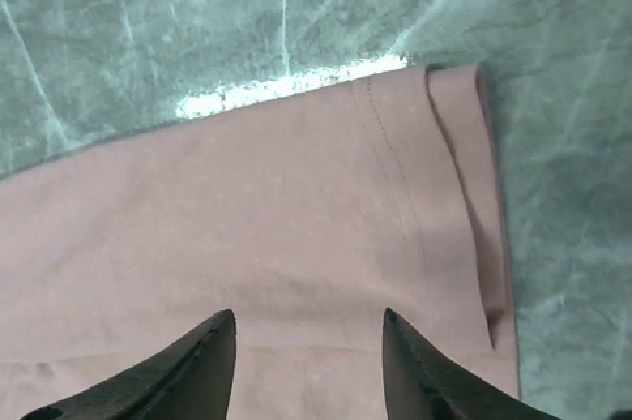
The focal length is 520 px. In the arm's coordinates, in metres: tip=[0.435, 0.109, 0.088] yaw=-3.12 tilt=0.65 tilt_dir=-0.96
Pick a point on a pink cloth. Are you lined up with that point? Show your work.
Pink cloth: pixel (310, 211)
Where the gripper would land if lowered straight down: (380, 251)
Gap right in the picture ≈ -0.032 m
Gap up in the picture ≈ 0.014 m
Picture right, in the arm's axes = (cos(yaw), sin(yaw)) = (cos(-3.12), sin(-3.12)) = (-1.000, -0.022)
Picture up, in the arm's axes = (-sin(yaw), cos(yaw)) = (0.022, -1.000)
Move = gap right × picture right + gap up × picture up = -0.032 × (-1.000, -0.022) + 0.014 × (0.022, -1.000) = (0.032, -0.013) m
New position = tip + move = (0.435, 0.109) + (0.032, -0.013) = (0.467, 0.096) m
Distance to move = √(0.032² + (-0.013)²) = 0.035 m
Lined up (within 0.02 m)? 0.035 ≥ 0.02, so no
